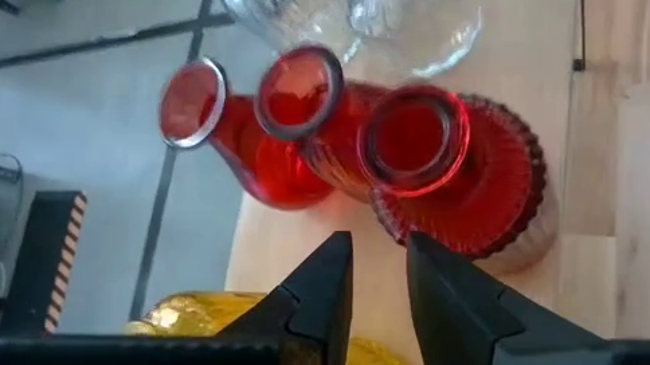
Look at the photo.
point (27, 50) camera range	3016 mm
distance point (562, 79) to point (418, 254)	169 mm
point (75, 154) minus point (529, 294) depth	2197 mm
d_depth(point (606, 165), point (562, 79))	107 mm
viewer distance to point (418, 254)	91 mm
point (429, 320) z distance from camera	85 mm
